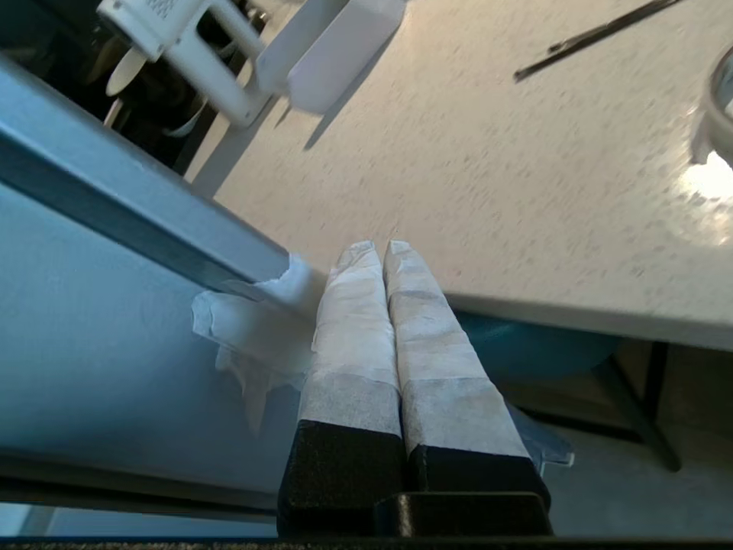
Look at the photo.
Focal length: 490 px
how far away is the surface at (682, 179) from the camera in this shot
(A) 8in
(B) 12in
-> (B)
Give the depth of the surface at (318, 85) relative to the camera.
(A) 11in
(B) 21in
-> (B)
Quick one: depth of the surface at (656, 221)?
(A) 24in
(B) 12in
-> (B)
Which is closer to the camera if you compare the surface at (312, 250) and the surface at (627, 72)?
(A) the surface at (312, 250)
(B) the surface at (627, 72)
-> (B)
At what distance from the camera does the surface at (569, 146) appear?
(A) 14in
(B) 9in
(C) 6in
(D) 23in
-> (A)
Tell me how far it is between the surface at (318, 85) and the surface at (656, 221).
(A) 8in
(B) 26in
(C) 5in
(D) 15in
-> (D)
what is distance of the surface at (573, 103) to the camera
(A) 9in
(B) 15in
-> (B)
